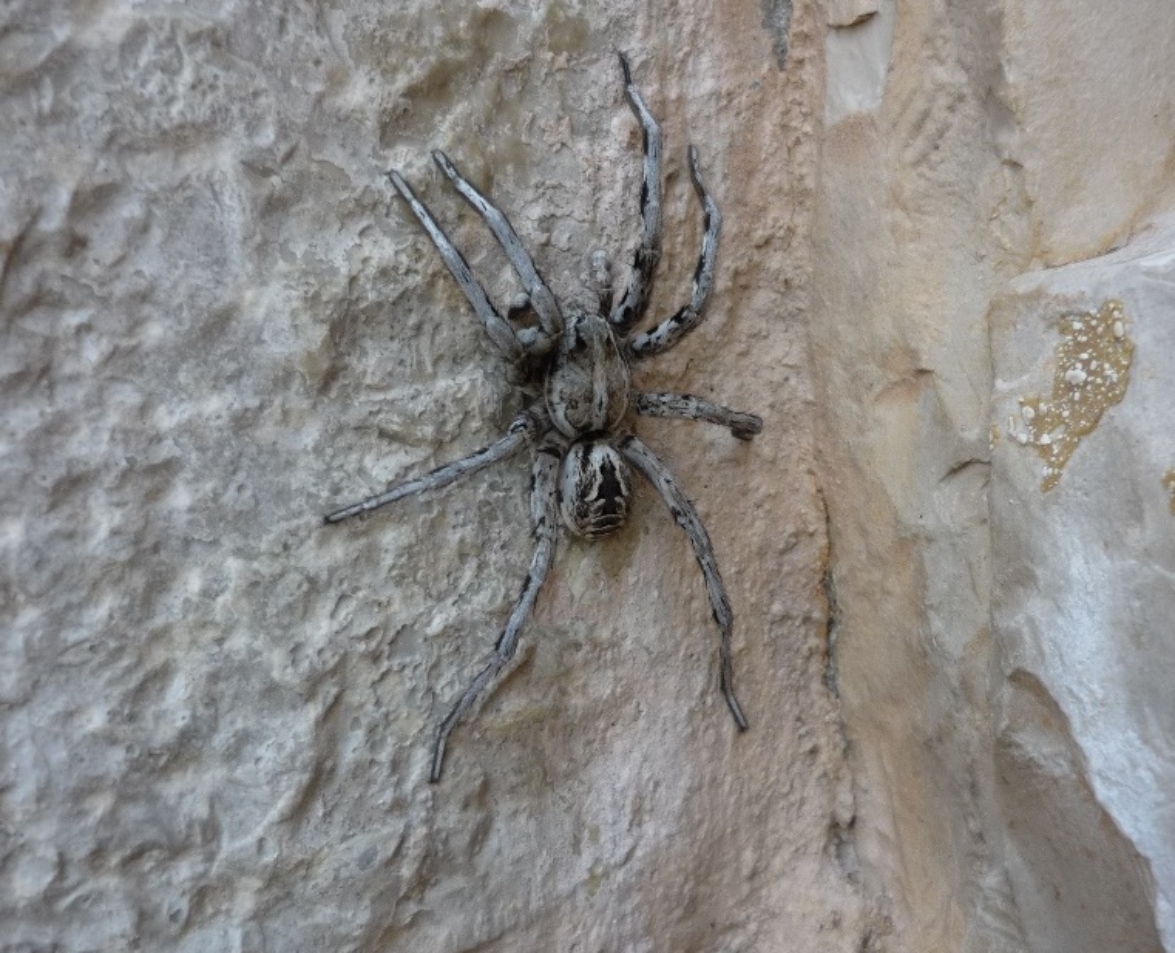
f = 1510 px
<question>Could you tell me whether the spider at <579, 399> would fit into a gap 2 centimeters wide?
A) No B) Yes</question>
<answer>A</answer>
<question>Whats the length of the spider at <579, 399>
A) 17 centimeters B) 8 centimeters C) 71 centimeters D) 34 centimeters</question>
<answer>B</answer>
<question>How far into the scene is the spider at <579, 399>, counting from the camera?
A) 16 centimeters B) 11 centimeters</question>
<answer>A</answer>
